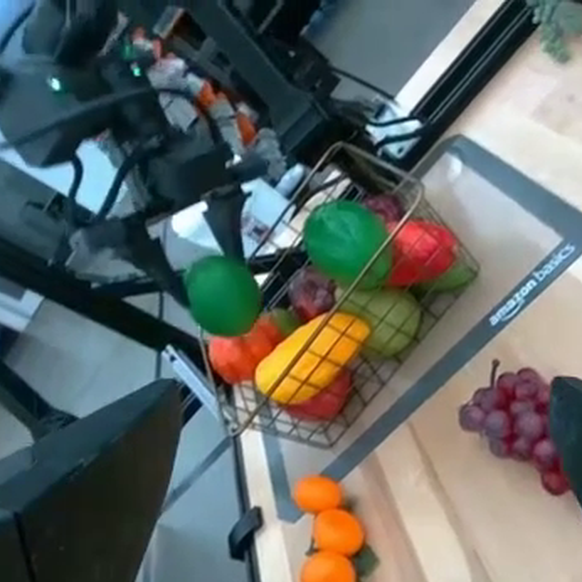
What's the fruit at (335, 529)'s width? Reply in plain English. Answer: The width of the fruit at (335, 529) is 4.4 cm.
